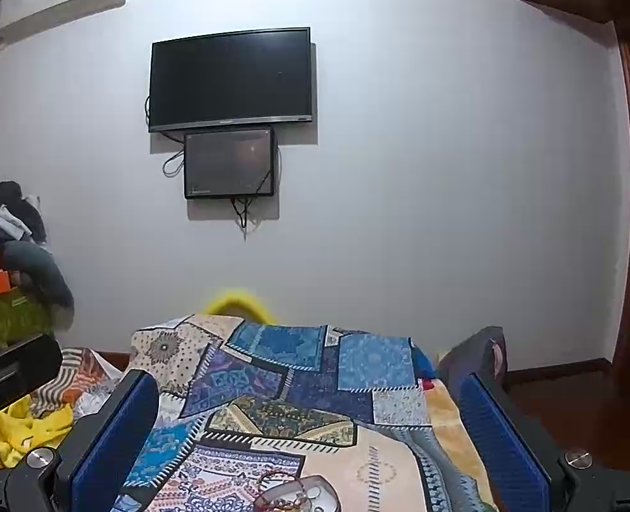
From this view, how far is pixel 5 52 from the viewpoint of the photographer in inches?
60.59

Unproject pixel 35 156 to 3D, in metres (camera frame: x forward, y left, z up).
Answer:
(1.641, 1.466, 0.542)

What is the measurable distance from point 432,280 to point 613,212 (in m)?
1.16

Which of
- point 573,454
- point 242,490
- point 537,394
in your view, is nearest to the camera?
point 573,454

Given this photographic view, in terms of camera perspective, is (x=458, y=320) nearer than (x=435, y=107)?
No

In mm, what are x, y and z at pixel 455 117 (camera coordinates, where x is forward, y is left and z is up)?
(1630, -638, 631)

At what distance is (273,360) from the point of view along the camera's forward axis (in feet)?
3.28

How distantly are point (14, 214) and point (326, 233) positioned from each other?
1.57 m

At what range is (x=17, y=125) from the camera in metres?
1.61

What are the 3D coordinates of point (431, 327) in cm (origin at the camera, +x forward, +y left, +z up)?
(177.4, -55.1, -33.1)

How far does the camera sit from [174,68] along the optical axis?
5.018 ft

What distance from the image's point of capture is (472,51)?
1582 millimetres

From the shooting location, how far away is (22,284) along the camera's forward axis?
1472 mm

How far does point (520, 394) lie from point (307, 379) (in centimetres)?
138.4

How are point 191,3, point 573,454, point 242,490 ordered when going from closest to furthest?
point 573,454, point 242,490, point 191,3

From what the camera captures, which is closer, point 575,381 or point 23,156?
point 23,156

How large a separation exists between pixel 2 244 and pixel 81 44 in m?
1.09

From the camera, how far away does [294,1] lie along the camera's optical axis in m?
1.55

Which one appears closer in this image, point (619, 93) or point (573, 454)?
point (573, 454)

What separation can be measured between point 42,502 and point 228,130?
165.8 cm

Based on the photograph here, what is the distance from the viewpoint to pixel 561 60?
1.57 meters

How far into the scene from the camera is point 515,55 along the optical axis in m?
1.58

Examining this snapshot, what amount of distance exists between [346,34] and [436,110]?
20.85 inches
